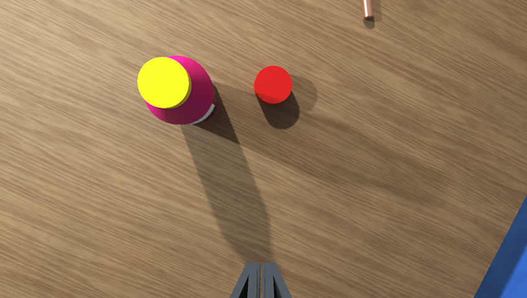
### Quick one: gripper-relative move to the cylinder @ x=272, y=85, all three components? Answer in mm.
I'd say 10 mm right, 23 mm up and 266 mm forward.

### In the wrist-mounted camera's frame, is an up or a down shift needed to point at the bottle @ x=176, y=88?
Camera frame says up.

### 93 mm forward along the gripper axis — would that still leave it short of the bottle @ x=176, y=88? (Y/N)
Y

